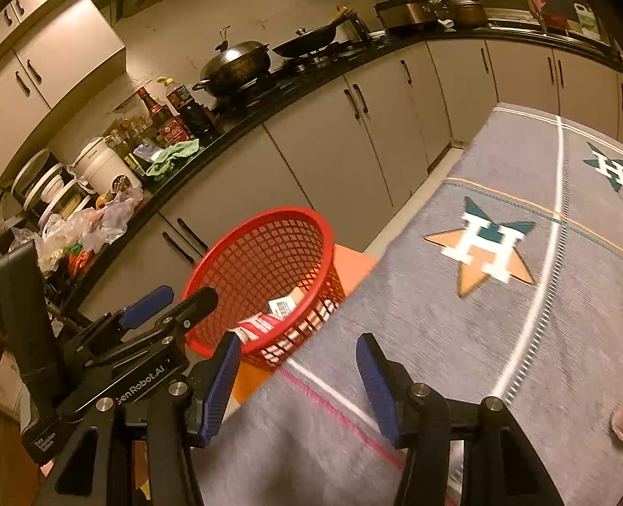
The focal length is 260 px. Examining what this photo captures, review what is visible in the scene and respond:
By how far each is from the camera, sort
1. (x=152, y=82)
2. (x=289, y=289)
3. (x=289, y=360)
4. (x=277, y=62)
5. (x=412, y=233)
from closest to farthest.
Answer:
(x=289, y=360) < (x=412, y=233) < (x=289, y=289) < (x=152, y=82) < (x=277, y=62)

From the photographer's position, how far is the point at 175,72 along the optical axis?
86.0cm

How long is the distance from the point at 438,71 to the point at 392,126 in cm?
60.3

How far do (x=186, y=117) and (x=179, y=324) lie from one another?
86.7cm

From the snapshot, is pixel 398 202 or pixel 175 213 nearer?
pixel 175 213

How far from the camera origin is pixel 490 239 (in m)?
0.187

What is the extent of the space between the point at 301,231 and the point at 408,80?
1168 mm

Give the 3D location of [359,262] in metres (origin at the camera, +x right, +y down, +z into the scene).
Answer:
(0.086, 0.017, 0.459)

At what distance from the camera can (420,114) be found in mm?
1155

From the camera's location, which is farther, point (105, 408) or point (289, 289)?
point (289, 289)

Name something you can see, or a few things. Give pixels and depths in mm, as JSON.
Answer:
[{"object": "grey tablecloth", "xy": [452, 358], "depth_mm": 145}, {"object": "basket", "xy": [226, 257], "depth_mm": 368}]

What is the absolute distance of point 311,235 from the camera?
33.4 cm

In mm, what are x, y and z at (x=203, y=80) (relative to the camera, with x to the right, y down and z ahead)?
(-387, -648, 756)

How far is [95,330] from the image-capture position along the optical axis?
0.148 m

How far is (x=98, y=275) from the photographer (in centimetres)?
54.1

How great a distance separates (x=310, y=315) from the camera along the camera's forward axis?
243 mm

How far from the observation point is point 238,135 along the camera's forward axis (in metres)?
0.674

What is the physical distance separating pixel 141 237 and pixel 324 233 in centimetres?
58.1
